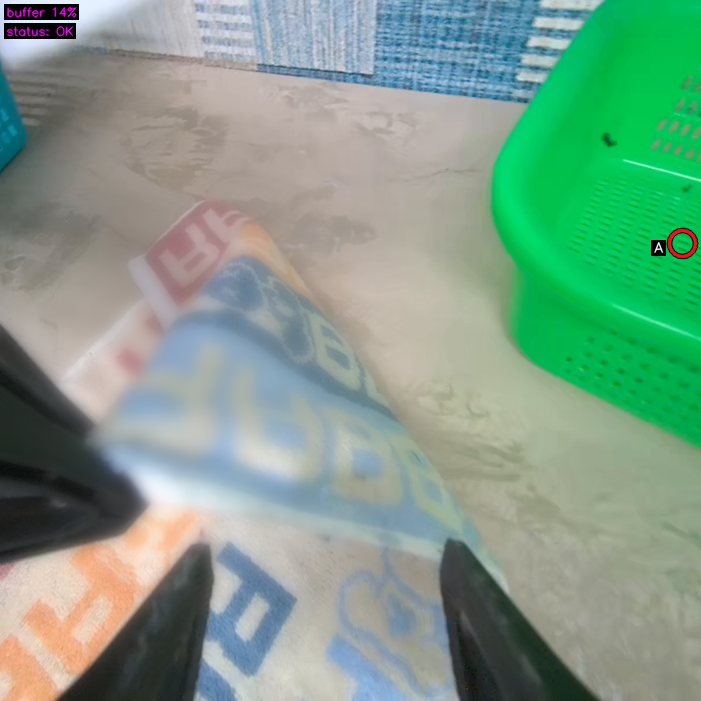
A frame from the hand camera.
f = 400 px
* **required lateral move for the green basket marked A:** Right.
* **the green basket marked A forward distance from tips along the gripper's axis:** 7.8 in.
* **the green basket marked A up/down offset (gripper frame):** 1.0 in up.
